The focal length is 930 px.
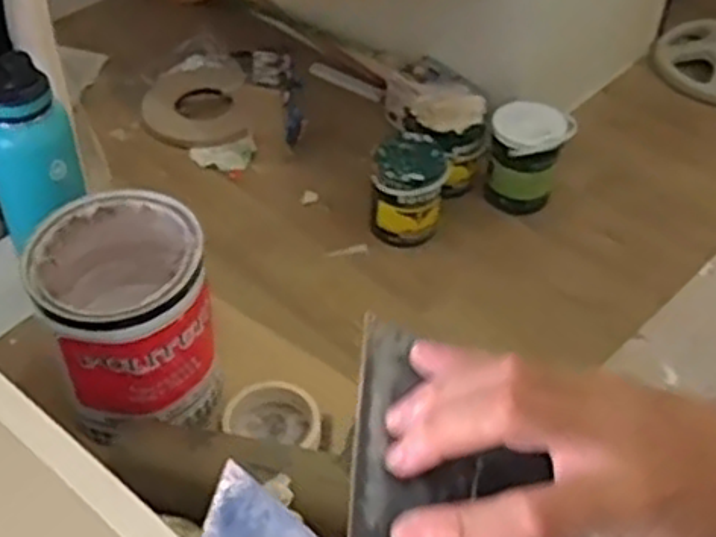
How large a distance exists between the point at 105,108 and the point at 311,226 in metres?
0.669

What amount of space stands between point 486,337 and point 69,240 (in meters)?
1.517

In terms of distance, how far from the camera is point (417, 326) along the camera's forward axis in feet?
7.357

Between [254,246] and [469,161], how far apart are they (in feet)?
1.849

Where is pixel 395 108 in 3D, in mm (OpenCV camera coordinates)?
(94, -405, 2361)

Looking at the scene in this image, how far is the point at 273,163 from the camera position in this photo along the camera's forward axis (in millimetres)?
2288

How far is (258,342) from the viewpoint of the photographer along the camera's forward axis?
104.4 cm

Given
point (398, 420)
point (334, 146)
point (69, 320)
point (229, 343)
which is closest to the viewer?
point (398, 420)

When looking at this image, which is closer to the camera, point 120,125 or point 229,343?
point 229,343

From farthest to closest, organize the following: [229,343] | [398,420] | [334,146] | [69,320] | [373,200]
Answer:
[334,146] > [373,200] > [229,343] > [69,320] > [398,420]

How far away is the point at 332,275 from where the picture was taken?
7.227 ft

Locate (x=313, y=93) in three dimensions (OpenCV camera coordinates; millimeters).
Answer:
(-125, -489, 2593)

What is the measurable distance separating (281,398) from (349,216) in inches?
51.26

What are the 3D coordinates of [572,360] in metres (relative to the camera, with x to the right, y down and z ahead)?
(0.510, 0.218, 2.244)

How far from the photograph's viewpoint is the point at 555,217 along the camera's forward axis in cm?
239.2

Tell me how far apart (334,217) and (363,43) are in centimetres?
54.2

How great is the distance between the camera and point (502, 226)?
7.334 ft

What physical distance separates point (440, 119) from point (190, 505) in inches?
59.35

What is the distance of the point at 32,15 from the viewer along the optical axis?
977mm

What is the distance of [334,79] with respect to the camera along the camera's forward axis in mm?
2598

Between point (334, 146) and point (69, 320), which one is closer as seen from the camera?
point (69, 320)

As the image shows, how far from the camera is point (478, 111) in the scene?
7.153 feet

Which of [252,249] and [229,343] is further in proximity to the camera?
[252,249]
